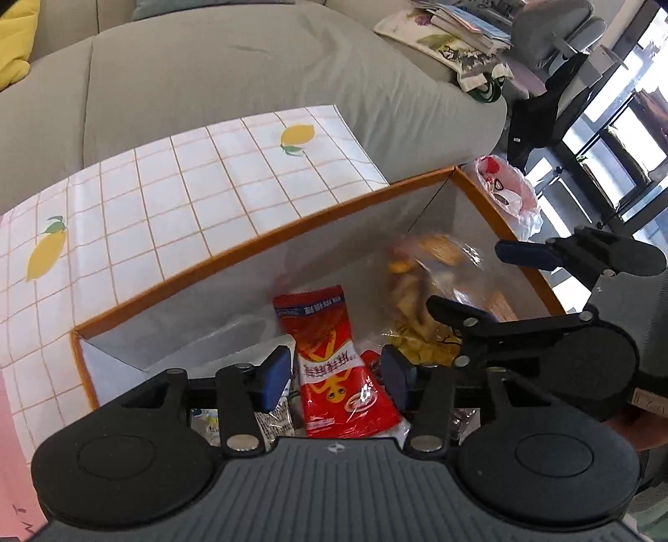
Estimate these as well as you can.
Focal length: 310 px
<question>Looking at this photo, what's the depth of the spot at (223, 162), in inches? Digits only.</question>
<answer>12.5</answer>
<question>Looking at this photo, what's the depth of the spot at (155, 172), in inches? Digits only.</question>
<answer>11.5</answer>
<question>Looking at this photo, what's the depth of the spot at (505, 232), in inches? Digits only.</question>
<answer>8.8</answer>
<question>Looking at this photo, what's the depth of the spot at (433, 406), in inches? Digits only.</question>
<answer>3.0</answer>
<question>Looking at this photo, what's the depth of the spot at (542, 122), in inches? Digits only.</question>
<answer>30.8</answer>
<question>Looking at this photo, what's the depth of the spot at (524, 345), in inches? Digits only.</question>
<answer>4.9</answer>
